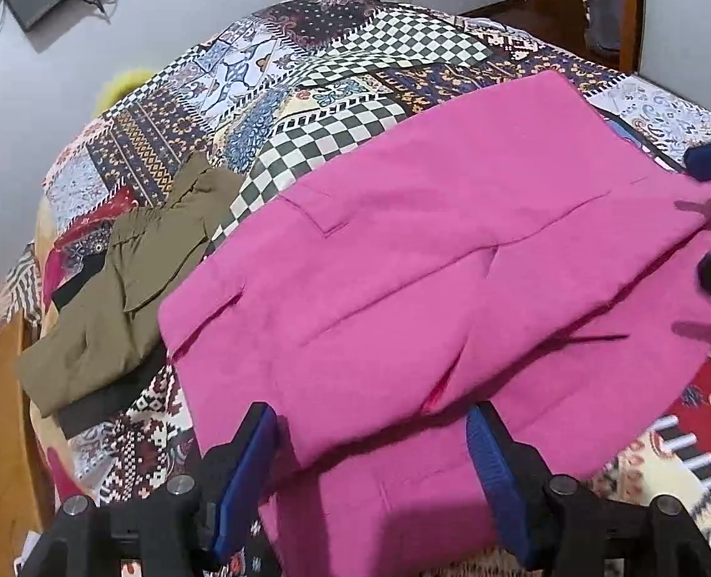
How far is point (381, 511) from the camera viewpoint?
10.4 cm

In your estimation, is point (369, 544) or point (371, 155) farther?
point (371, 155)

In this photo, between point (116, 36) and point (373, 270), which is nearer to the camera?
point (373, 270)

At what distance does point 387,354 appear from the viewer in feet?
0.39

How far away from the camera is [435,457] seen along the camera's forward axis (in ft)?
0.36

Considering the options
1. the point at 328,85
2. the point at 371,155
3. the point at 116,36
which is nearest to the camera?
the point at 371,155

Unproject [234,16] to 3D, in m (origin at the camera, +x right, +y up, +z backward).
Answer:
(-0.464, 1.030, -1.124)

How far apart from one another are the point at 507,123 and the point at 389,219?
0.11 m

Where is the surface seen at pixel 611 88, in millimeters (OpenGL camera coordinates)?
(269, 222, -302)

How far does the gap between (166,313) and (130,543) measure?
139mm

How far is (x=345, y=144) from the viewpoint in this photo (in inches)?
11.46

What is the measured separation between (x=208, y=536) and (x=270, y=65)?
1.975ft

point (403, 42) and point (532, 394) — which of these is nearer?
point (532, 394)

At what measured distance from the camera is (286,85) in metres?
0.40

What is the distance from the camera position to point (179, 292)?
183 millimetres

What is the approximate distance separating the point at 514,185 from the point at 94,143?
0.68 m

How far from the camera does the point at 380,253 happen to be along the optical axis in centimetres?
15.6

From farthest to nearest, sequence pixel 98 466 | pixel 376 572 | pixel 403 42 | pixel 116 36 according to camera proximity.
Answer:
pixel 116 36
pixel 403 42
pixel 98 466
pixel 376 572

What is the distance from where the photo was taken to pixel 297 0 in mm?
547

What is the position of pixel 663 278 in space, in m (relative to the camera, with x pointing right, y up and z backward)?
(0.128, 0.007, -0.123)

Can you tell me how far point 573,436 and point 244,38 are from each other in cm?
72.7

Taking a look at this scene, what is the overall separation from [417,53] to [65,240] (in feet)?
1.86

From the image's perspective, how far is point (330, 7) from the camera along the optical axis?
522 millimetres
